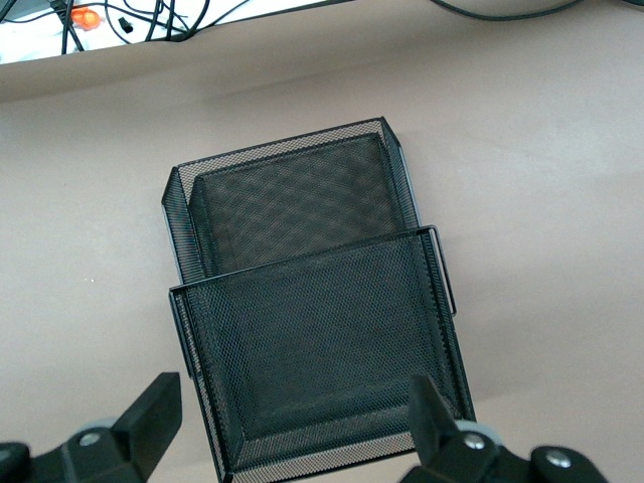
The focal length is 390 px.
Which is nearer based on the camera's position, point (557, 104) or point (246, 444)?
point (246, 444)

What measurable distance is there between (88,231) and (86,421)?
9.87 inches

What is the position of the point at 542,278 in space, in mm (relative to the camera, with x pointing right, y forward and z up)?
(286, 507, -46)

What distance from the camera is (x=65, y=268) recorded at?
0.512 meters

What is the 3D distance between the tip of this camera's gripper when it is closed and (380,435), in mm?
264

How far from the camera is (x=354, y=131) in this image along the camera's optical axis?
0.476 m

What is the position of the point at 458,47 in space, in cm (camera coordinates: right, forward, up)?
(17.6, 50.9, 25.8)

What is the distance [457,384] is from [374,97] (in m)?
0.361

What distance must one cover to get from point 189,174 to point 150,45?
0.650 feet

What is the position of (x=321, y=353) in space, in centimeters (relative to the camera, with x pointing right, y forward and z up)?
(-0.4, 48.9, -13.9)

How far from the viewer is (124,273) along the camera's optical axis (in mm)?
511

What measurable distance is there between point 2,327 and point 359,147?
1.737 feet

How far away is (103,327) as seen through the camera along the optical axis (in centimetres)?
51.1

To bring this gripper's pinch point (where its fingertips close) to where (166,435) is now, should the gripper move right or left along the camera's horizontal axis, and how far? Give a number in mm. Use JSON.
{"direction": "left", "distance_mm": 44}

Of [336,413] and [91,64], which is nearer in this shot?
[336,413]

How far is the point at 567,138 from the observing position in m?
0.508

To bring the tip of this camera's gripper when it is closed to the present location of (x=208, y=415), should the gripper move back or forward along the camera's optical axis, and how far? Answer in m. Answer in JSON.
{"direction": "forward", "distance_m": 0.209}

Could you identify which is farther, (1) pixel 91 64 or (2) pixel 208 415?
(1) pixel 91 64

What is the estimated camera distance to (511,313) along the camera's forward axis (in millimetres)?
507

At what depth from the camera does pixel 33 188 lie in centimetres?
51.2

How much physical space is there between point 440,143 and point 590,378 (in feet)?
1.203

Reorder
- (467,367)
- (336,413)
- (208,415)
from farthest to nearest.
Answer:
(467,367) > (336,413) > (208,415)

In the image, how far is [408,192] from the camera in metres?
0.391

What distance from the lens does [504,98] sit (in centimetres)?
50.9

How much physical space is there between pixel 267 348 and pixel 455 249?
27.4cm

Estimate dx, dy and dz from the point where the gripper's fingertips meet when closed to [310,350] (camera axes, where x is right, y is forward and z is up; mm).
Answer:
(-7, 325, -75)

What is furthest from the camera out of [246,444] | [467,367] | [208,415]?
[467,367]
